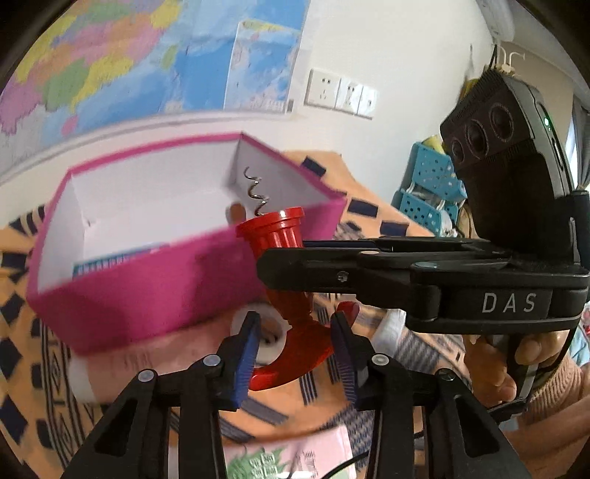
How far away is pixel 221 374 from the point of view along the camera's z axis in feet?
0.235

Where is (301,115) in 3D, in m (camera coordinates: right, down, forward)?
(0.011, -0.305, 0.414)

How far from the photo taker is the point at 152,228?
0.897 ft

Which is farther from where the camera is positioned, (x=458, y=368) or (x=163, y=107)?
(x=163, y=107)

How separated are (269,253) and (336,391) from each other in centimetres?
14.7

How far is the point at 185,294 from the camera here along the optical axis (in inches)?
6.26

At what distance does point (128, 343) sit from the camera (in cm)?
14.4

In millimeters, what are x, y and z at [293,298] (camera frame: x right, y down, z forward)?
(-1, 20, 114)

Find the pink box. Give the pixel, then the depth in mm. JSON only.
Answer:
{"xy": [148, 295], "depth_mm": 133}

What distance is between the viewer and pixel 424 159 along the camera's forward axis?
2.366 feet

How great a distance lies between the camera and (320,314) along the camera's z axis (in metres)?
0.237

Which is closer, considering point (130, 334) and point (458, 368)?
point (130, 334)

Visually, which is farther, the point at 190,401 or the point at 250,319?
the point at 250,319

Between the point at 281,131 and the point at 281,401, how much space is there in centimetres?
46.0

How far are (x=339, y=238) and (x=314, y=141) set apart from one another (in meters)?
0.279

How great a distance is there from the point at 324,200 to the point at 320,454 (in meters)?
0.238

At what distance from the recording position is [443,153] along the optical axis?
0.673 metres

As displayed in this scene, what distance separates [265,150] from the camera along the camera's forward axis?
0.966 feet
